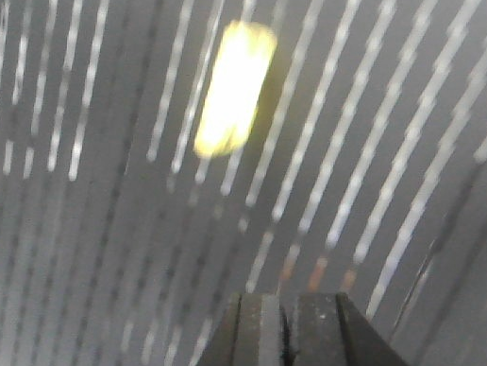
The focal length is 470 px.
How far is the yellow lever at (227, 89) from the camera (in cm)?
21.2
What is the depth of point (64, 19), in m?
0.267
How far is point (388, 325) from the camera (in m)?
0.247
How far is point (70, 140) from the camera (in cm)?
28.5
